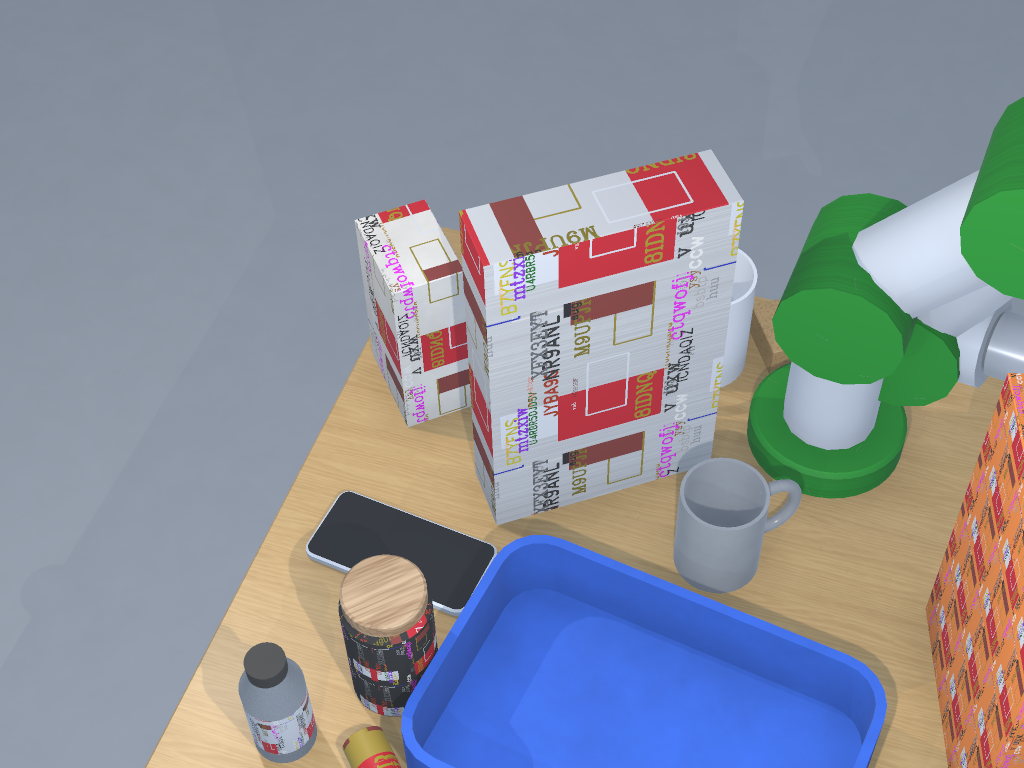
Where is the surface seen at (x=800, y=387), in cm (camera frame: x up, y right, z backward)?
(-0.3, 23.7, -126.6)

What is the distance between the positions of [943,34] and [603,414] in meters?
1.781

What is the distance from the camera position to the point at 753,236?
242.4 centimetres

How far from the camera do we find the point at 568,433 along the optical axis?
1.235 meters

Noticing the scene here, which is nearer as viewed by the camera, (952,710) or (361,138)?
(952,710)

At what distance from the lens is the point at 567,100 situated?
2645 millimetres

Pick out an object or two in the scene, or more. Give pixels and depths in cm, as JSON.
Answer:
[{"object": "jar", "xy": [387, 630], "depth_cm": 108.9}, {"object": "phone", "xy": [404, 536], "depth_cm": 128.4}]

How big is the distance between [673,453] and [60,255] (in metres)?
1.433

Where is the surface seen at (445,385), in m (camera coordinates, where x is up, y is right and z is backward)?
(-0.001, -0.058, -1.347)

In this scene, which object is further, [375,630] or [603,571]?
[603,571]

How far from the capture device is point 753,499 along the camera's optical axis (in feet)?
4.073

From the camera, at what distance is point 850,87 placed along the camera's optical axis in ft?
8.697

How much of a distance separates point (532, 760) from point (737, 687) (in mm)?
170

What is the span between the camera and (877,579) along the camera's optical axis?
1.257 m

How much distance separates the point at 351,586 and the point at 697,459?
1.175 ft

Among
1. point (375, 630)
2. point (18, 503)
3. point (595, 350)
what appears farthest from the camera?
point (18, 503)

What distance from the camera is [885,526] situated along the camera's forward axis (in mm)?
1291

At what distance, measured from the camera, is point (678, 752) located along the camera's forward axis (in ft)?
3.804
